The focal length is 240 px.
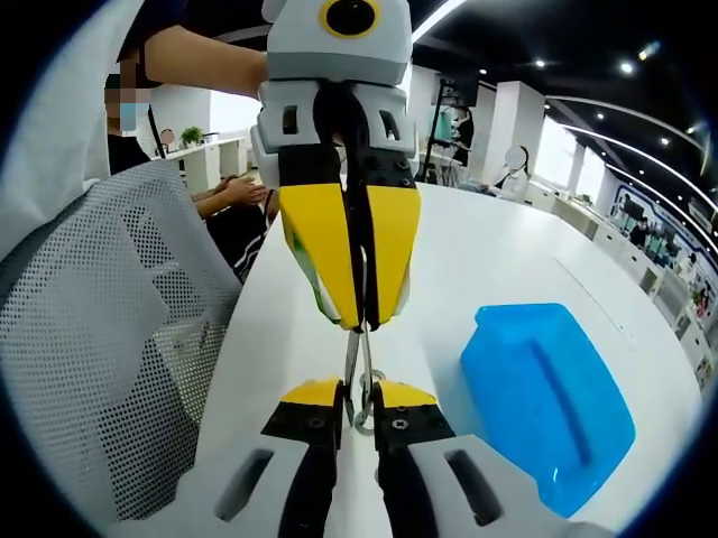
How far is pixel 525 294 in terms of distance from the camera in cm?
27.5

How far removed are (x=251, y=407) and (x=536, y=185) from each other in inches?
149.84

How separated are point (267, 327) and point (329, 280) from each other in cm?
14.6

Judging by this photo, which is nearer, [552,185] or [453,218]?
[453,218]

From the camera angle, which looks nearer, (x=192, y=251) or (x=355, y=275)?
(x=355, y=275)

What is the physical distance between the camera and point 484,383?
14.2cm

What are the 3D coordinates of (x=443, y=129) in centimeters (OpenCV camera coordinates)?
(69.3, -121.9, 163.5)

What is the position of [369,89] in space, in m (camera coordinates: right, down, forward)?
(0.005, -0.102, 0.101)

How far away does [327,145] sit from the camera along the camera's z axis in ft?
0.27

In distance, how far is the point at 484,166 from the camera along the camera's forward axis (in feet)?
12.39

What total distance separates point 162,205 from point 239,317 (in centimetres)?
12.8

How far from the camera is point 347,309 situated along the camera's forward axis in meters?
0.07

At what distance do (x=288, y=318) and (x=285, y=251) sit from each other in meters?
0.12

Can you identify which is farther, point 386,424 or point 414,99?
point 414,99

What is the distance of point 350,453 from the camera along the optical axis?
0.374ft

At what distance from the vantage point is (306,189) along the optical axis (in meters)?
0.07

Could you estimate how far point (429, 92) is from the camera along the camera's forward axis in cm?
301.9

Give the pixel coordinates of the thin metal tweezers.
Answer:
(357,376)
